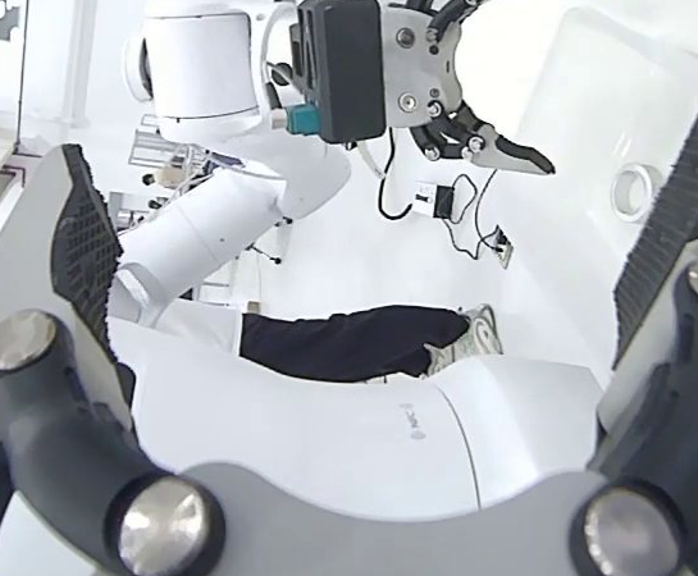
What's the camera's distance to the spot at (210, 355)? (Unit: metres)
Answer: approximately 0.54 m
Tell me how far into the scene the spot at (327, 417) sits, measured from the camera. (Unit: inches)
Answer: approximately 20 in
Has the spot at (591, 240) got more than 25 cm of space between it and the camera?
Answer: yes
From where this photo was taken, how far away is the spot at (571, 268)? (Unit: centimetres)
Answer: approximately 58 cm
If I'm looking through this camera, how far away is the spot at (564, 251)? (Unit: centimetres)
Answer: approximately 60 cm
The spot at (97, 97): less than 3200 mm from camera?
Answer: no
